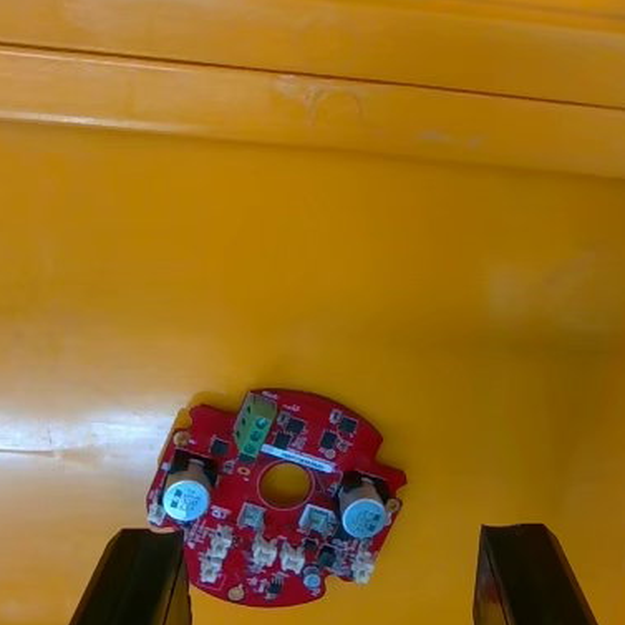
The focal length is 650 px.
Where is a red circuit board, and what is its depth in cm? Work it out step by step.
Pixel: (327, 441)
Endpoints: (161, 457), (385, 538)
Size in pixels = √((385 - 161)² + (538 - 457)²) = 238 px
Actual size ≈ 9.1 cm
Depth = focal length × actual size / size in pixels = 650 × 9.1 / 238 = 24.9 cm
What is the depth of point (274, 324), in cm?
22.7
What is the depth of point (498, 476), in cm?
25.8
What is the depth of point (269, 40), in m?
0.131
